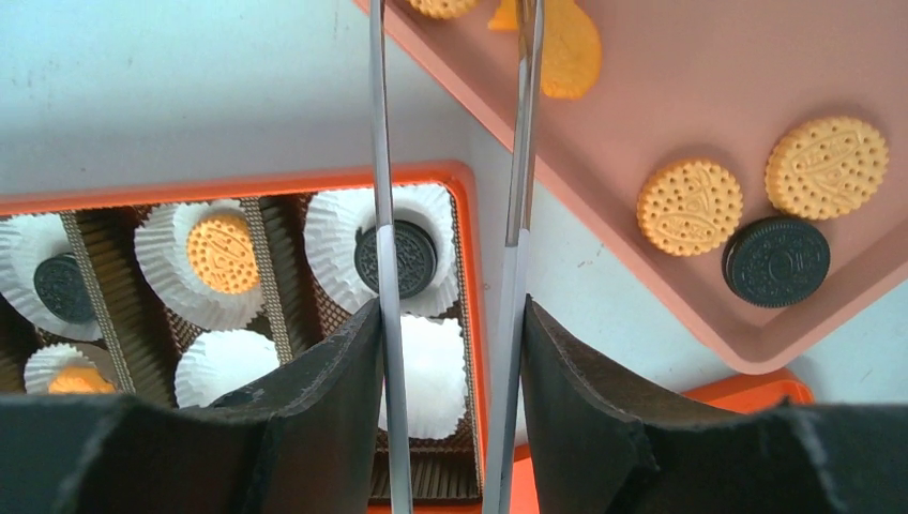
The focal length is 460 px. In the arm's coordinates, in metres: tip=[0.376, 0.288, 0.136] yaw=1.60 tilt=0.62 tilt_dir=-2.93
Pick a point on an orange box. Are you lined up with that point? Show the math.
Orange box: at (214, 189)
Where the gripper would land if lowered vertically: (472, 251)
Offset right in the picture ≈ -0.124 m
Offset up in the picture ≈ 0.028 m
Picture right, in the arm's axes = (cos(yaw), sin(yaw)) = (cos(1.60), sin(1.60)) = (-0.029, 1.000)
Picture up, in the arm's axes = (-sin(yaw), cos(yaw)) = (-1.000, -0.029)
Move = offset right × picture right + offset up × picture up = -0.124 × (-0.029, 1.000) + 0.028 × (-1.000, -0.029) = (-0.024, -0.125) m
Target = tip + move = (0.376, 0.288) + (-0.024, -0.125) = (0.352, 0.163) m
Distance to move = √((-0.024)² + (-0.125)²) = 0.127 m
Lined up (within 0.02 m)? 0.127 ≥ 0.02, so no
